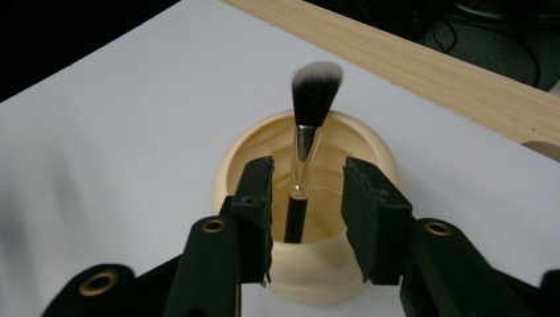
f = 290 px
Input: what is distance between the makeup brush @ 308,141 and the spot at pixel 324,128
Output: 26 mm.
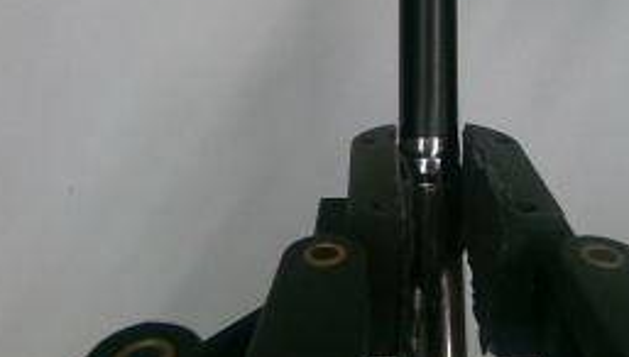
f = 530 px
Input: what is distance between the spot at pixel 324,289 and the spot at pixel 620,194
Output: 191 mm.
